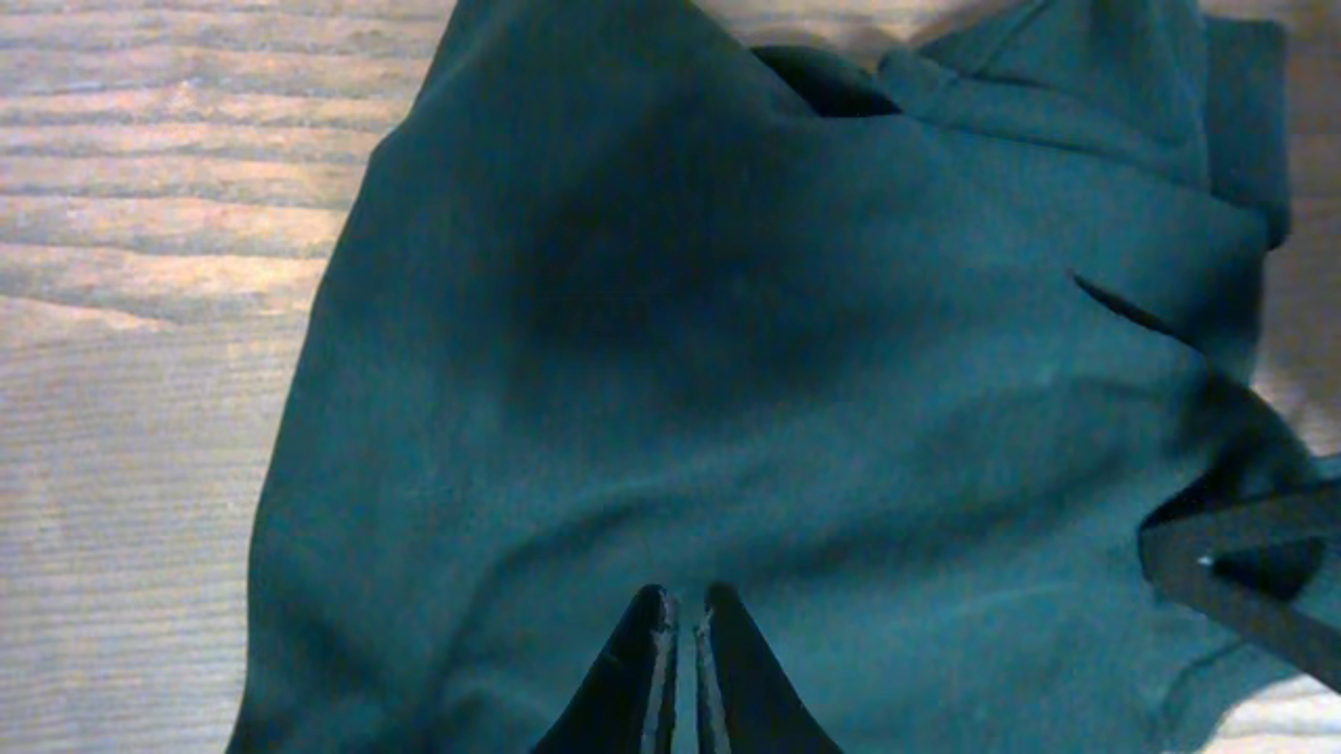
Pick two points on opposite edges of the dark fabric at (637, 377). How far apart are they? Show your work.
Real span ~ 29.4 cm
Endpoints: (294, 377), (1247, 377)
Apparent span = 1247 - 294 = 953 px
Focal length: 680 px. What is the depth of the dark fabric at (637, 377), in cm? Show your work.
Depth = focal length * real span / apparent span = 680 * 29.4 / 953 = 21.0 cm
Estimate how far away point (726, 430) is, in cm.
19.8
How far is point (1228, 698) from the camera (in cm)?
21.4
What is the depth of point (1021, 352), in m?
0.21
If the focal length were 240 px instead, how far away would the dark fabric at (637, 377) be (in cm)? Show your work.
Depth = focal length * real span / apparent span = 240 * 29.4 / 953 = 7.4 cm
